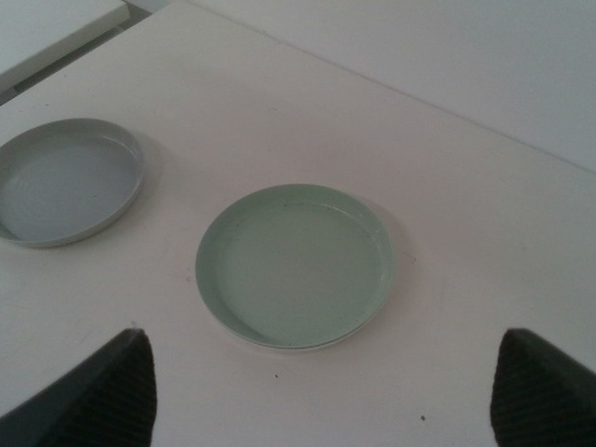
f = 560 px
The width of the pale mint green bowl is 7.3 inches.
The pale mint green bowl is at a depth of 21.4 inches.
